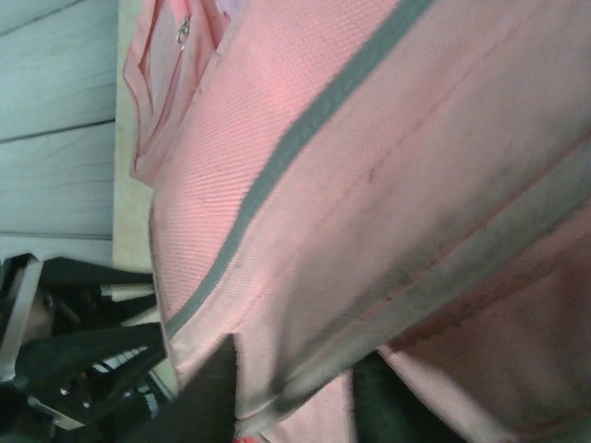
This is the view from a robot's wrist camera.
From the lens, the spot at (25, 295) is about 182 millimetres away.
From the lens, the spot at (64, 362) is about 169 millimetres away.
From the lens, the spot at (42, 324) is about 188 millimetres away.
From the lens, the spot at (113, 423) is about 470 millimetres away.
From the lens, the spot at (455, 249) is about 99 millimetres away.
From the lens, the spot at (112, 171) is about 675 millimetres away.
The depth of the spot at (126, 221) is 599 millimetres.
